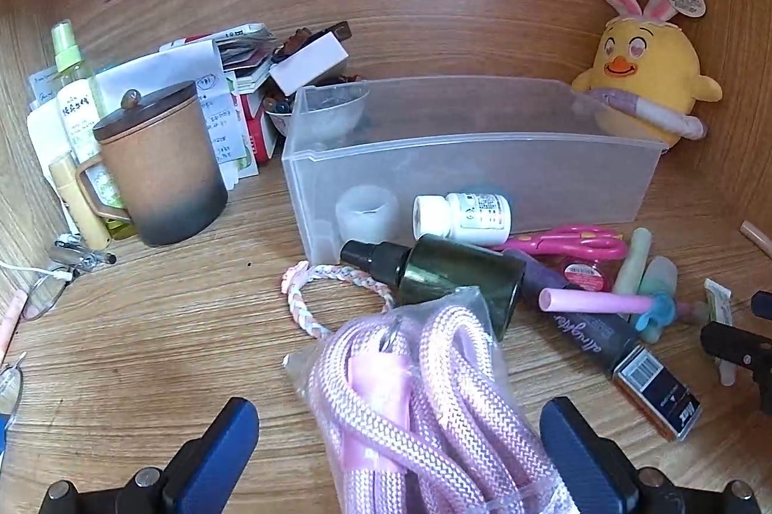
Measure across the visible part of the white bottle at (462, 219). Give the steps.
Actual span ≈ 5.4 cm
Opposite edges: (412, 217), (511, 221)
Span in pixels = √((511 - 412)² + (221 - 217)²) = 99 px
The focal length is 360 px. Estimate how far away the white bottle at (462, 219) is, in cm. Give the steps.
Distance = focal length × actual span / span in pixels = 360 × 5.4 / 99 = 19.6 cm
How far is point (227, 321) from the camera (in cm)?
19.5
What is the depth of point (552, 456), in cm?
9.4
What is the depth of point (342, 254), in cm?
19.4
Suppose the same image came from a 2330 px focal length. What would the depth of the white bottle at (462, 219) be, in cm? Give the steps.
Distance = focal length × actual span / span in pixels = 2330 × 5.4 / 99 = 127.1 cm
